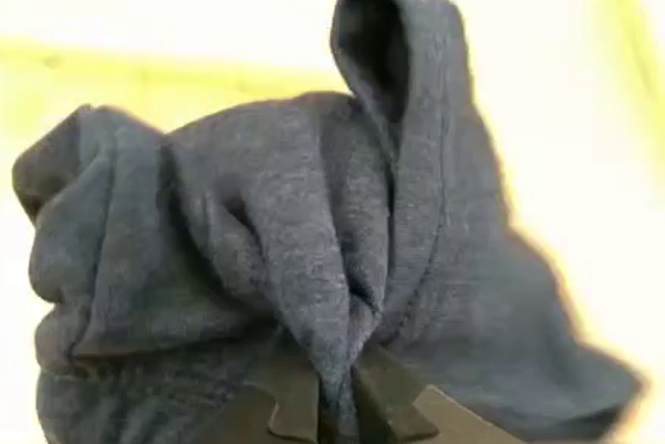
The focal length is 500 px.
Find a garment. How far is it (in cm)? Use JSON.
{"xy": [295, 221], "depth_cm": 9.8}
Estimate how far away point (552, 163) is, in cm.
28.0
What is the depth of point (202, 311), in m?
0.107
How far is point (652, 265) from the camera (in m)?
0.258
